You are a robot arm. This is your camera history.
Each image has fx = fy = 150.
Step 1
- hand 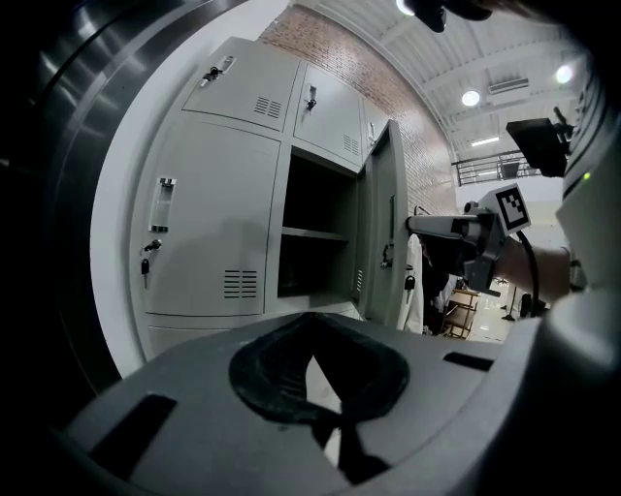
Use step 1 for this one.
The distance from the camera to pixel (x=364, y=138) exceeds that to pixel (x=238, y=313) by 19 cm.
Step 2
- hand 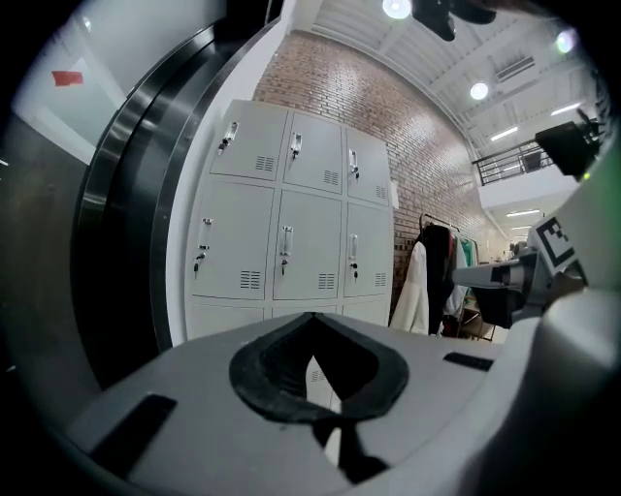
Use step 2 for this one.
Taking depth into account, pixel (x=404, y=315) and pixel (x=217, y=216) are 129 cm apart.
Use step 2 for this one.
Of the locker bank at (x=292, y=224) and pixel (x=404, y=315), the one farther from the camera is pixel (x=404, y=315).
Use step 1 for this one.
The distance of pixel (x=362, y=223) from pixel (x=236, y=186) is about 34 cm.
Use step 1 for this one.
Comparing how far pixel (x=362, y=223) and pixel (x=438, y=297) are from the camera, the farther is pixel (x=438, y=297).
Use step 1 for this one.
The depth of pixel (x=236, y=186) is 27 cm.
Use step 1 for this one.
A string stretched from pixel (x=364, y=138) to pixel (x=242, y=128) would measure 44 cm.
